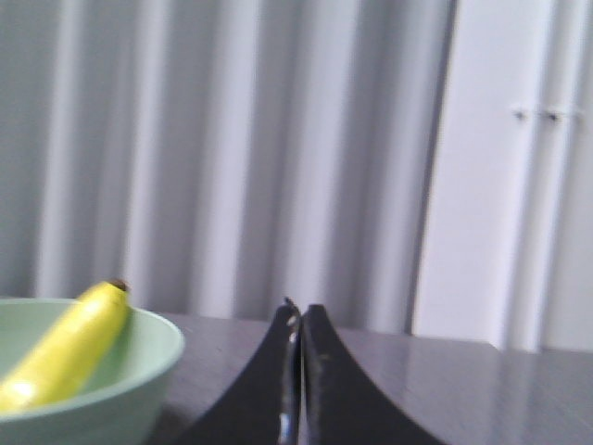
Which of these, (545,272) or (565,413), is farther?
(545,272)

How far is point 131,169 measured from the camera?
27.22 inches

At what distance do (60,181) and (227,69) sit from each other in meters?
0.299

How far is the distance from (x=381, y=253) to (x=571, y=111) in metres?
0.325

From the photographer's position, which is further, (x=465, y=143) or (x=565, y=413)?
(x=465, y=143)

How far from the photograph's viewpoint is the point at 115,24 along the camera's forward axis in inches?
26.91

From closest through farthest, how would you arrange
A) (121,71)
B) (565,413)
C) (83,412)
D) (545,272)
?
(83,412) < (565,413) < (545,272) < (121,71)

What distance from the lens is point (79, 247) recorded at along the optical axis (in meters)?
0.700

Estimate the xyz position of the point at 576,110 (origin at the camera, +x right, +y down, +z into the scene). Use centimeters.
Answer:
(38.0, -14.0, 63.0)

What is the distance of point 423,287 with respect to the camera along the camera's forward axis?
0.675 metres

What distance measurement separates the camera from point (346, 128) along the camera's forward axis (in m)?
0.662

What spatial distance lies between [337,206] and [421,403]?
30.4 centimetres

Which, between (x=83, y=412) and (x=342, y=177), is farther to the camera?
(x=342, y=177)

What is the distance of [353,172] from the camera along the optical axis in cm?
68.0

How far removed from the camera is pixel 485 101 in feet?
2.147

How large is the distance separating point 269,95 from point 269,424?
0.640 metres

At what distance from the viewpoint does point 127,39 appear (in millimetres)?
686

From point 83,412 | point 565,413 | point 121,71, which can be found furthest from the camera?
point 121,71

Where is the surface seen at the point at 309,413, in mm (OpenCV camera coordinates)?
(2, 35, 80)

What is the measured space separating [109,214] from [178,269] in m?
0.133

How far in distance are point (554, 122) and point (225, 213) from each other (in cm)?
48.7

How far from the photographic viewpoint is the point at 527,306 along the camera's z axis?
2.160ft

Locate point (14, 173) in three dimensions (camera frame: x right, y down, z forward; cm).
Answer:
(-43.4, -5.9, 69.5)
